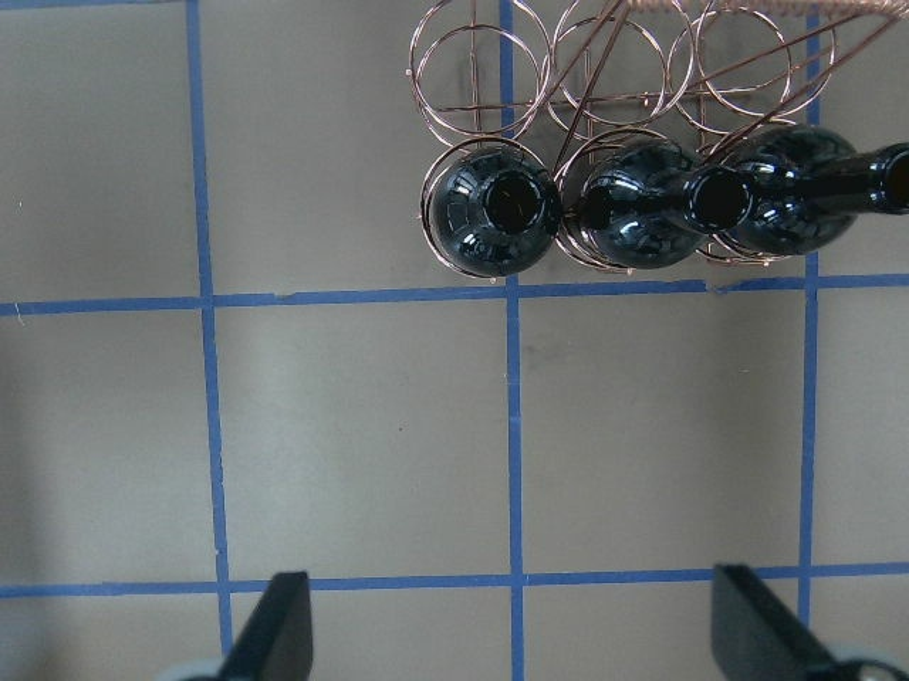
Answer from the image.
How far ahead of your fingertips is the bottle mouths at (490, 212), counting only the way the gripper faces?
115 mm
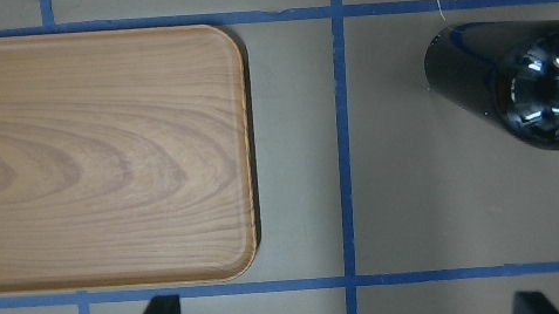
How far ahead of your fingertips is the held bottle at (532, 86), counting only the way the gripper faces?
128 mm
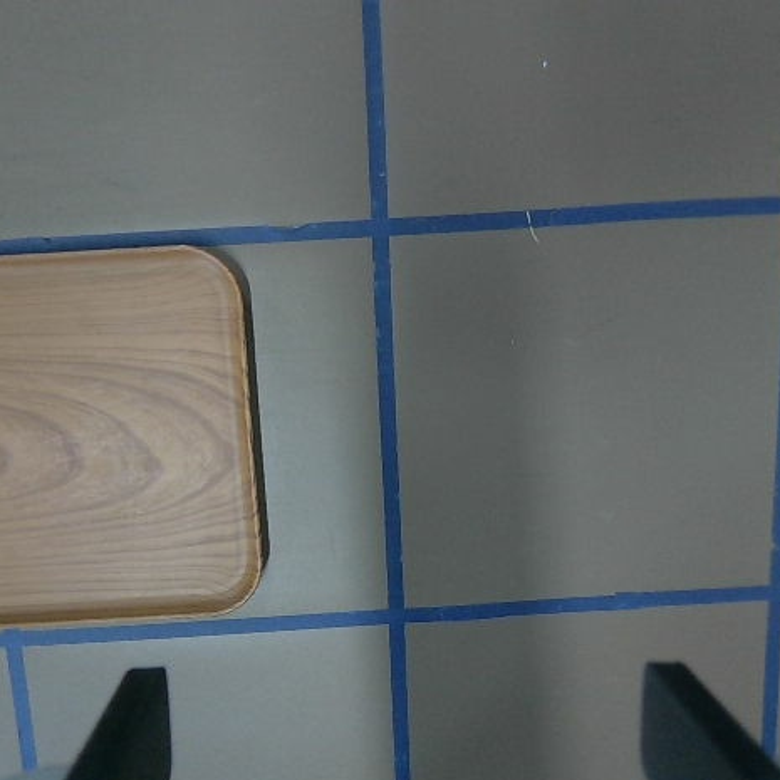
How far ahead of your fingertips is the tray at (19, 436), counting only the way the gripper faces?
304 mm
